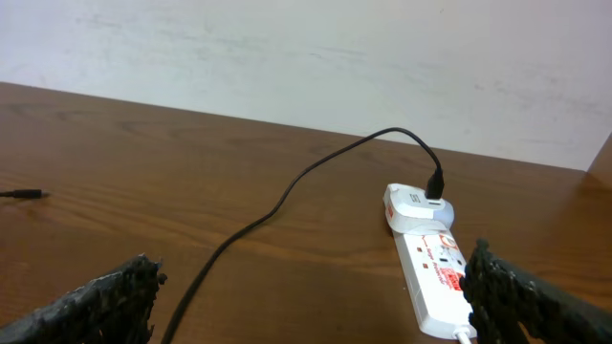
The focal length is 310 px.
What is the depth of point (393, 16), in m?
0.52
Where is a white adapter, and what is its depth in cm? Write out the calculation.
Location: (419, 216)
Edge pixels: (404, 270), (460, 253)
Size in pixels = sqrt((460 - 404)^2 + (270 - 253)^2) = 59 px
True size ≈ 5.9 cm
Distance from the camera = focal length * true size / size in pixels = 310 * 5.9 / 59 = 31.0 cm
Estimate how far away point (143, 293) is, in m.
0.09
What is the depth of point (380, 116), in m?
0.60
